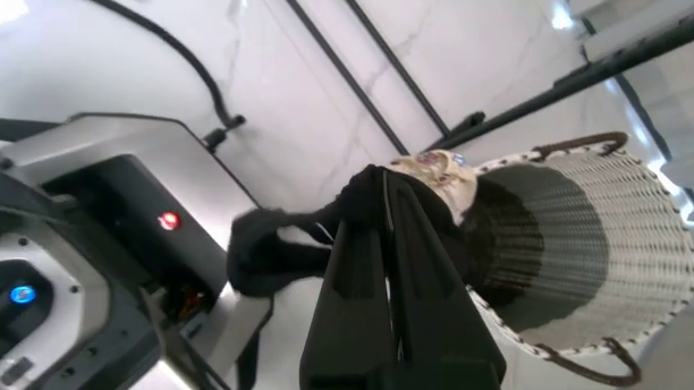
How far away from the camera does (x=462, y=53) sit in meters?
1.091

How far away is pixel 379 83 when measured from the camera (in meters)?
1.002

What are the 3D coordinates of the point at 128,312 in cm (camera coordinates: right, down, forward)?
(-21.8, 11.7, 36.3)

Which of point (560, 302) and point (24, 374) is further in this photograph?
point (560, 302)

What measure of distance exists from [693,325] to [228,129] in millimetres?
1504

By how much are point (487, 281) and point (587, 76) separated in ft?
1.920

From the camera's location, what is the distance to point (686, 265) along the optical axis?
64.5 centimetres

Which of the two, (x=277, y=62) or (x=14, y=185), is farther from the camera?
(x=277, y=62)

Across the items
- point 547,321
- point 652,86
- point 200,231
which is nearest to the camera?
point 200,231

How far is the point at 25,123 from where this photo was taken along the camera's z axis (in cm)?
65.8

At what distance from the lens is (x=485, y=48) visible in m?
1.117

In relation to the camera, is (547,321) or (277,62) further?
(277,62)

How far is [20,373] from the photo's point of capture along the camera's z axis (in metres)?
0.331

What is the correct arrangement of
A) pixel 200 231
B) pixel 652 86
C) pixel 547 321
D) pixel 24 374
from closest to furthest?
pixel 24 374
pixel 200 231
pixel 547 321
pixel 652 86

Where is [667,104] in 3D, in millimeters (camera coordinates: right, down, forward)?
(1028, -290, 1167)

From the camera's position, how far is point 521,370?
1.027m

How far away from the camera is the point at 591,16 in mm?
1167

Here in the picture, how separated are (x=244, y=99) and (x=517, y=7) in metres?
0.918

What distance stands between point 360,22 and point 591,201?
718 mm

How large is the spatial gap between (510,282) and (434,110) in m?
0.499

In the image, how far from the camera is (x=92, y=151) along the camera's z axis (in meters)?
0.555

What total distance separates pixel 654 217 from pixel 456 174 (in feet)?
1.570

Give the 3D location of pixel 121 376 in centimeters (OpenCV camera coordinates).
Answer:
(-21.9, 17.7, 35.3)
